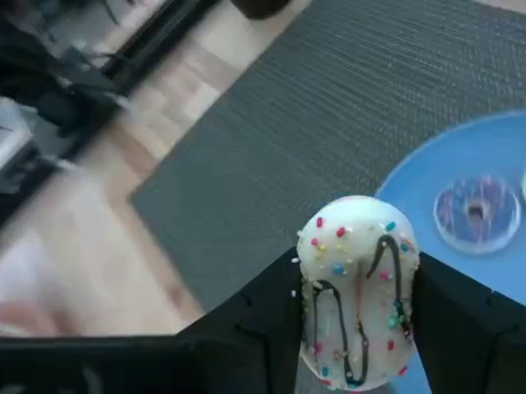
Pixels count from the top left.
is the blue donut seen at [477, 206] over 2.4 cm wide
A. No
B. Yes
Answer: B.
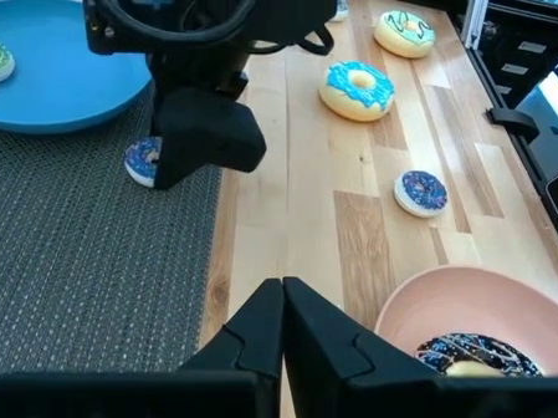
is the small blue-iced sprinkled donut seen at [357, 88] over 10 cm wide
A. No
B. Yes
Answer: A.
